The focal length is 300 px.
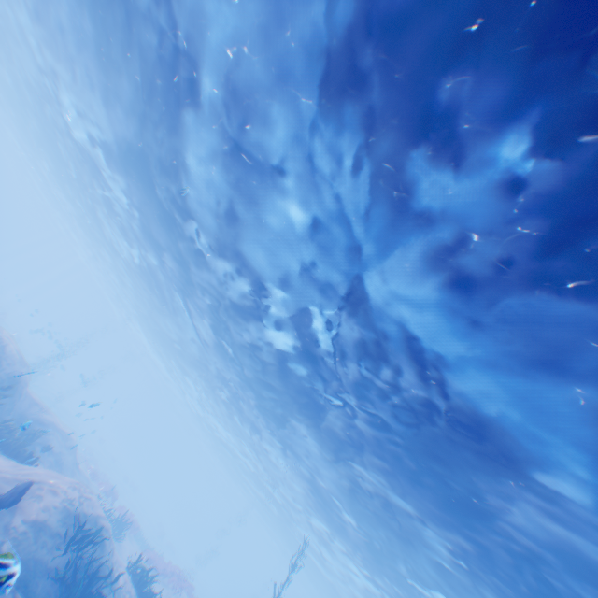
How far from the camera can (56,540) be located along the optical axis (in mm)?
9508

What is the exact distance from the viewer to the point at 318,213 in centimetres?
916

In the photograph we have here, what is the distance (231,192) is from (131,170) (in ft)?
35.2

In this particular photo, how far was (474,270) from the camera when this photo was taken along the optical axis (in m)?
6.66

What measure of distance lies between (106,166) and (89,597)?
77.7 ft

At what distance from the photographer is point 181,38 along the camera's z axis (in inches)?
384

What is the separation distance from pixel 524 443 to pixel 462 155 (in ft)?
24.4

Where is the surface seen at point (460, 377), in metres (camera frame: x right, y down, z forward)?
(4.49, 2.20, 8.33)

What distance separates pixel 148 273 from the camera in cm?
2778

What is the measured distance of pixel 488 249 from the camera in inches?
246

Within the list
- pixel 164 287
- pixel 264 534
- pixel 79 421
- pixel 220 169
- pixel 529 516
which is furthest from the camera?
pixel 264 534

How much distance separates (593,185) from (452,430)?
7.64 metres

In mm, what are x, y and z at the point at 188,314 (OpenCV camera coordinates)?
(-9177, 1278, 24781)

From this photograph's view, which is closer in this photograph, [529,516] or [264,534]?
[529,516]

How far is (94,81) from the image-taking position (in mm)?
16062

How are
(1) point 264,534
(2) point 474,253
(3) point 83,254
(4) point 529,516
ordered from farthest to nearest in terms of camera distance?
1. (1) point 264,534
2. (3) point 83,254
3. (4) point 529,516
4. (2) point 474,253

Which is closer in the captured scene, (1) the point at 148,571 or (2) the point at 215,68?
(2) the point at 215,68

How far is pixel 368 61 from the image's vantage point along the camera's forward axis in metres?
6.16

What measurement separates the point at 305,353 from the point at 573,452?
9313 millimetres

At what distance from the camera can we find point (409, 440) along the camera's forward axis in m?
11.4

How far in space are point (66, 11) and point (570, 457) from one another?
26.2 m

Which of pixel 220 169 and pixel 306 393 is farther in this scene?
pixel 306 393

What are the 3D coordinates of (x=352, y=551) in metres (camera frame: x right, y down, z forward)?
(4.27, 20.09, 23.77)
